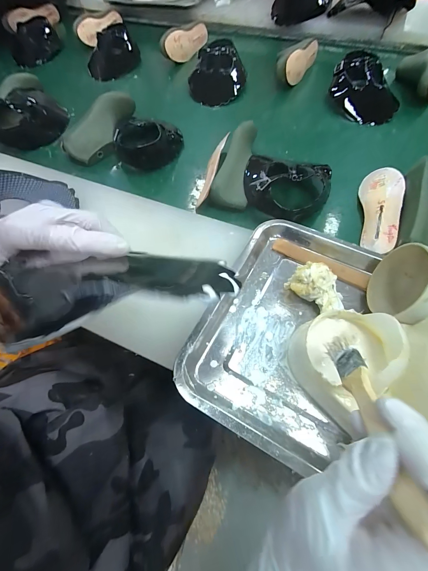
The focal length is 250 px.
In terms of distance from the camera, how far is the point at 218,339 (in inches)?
12.87

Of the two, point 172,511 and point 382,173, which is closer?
point 172,511

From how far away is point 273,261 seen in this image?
0.383 m

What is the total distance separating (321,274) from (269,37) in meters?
0.956

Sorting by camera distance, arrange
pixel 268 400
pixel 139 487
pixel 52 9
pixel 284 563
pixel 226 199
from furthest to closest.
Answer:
pixel 52 9 > pixel 226 199 > pixel 139 487 > pixel 268 400 > pixel 284 563

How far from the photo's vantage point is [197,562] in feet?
2.505

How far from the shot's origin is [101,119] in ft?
2.013

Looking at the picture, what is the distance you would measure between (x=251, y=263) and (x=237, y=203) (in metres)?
0.164

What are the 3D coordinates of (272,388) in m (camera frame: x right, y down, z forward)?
(0.068, 0.120, 0.293)

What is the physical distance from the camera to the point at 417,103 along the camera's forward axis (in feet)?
1.999

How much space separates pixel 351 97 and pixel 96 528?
920 millimetres

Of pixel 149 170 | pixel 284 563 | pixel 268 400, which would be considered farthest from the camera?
pixel 149 170

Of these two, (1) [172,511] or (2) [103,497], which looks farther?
(1) [172,511]

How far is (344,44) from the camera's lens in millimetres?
766

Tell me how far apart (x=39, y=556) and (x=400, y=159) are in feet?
2.598

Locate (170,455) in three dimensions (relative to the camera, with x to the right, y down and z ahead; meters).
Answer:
(-0.063, 0.245, 0.363)

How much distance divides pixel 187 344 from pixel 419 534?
9.23 inches

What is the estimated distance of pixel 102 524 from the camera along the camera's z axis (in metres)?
0.279

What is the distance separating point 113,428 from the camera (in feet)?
1.110

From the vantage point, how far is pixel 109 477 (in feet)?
0.999

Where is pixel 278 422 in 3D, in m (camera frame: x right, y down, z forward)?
(0.071, 0.151, 0.278)

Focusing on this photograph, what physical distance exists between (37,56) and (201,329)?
124.8 cm

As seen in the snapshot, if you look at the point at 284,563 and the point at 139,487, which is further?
the point at 139,487
